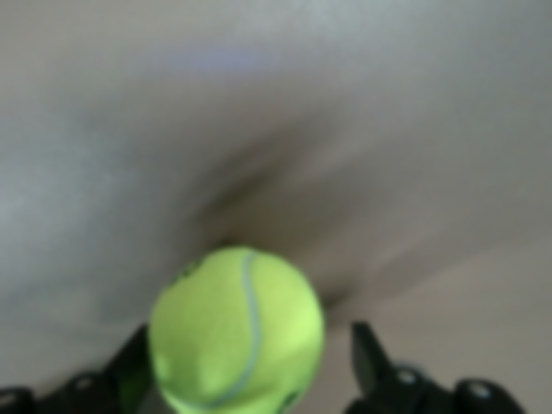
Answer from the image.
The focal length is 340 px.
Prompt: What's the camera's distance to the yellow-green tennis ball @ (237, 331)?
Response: 10.8 centimetres

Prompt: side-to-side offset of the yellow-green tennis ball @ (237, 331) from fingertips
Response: 0.3 centimetres to the left

